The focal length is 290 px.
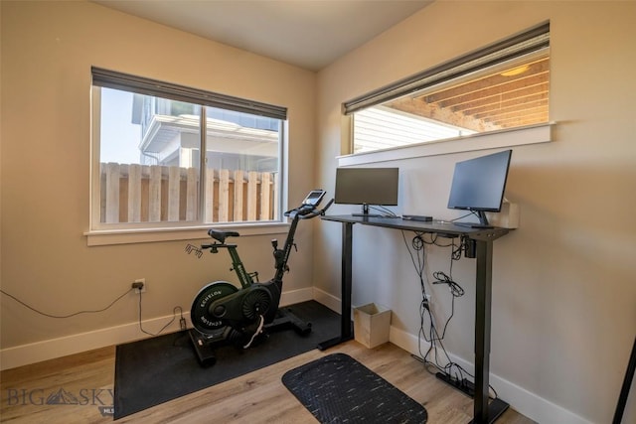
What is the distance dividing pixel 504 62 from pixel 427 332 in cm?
197

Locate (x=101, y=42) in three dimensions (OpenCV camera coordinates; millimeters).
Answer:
(-1717, -1350, 2312)

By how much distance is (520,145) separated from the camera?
1722 mm

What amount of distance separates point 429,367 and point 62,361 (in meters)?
2.72

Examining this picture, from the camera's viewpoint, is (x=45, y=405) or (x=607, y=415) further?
(x=45, y=405)

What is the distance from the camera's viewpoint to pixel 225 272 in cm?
294

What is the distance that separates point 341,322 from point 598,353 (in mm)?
1757

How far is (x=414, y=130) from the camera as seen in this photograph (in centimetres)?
253

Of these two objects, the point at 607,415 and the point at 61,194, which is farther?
the point at 61,194

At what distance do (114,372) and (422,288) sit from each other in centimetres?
232

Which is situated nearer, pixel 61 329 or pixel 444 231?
pixel 444 231

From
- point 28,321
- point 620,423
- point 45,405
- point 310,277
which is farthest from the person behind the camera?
point 310,277

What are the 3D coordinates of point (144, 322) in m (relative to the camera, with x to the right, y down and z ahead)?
(-1.52, 0.97, 2.55)

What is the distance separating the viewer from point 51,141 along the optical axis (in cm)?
216

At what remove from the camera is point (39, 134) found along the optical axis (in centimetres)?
212

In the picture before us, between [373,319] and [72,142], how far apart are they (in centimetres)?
274

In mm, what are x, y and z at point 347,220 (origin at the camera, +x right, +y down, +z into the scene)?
(226, 69, 2248)

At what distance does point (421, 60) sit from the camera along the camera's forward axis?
2289mm

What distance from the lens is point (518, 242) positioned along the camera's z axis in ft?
5.71

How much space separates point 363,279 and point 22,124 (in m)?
2.96

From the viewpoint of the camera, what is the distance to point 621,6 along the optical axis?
1.38 metres

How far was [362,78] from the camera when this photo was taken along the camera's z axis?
2.84 metres

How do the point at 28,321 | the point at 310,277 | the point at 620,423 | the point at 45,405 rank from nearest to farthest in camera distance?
the point at 620,423 → the point at 45,405 → the point at 28,321 → the point at 310,277
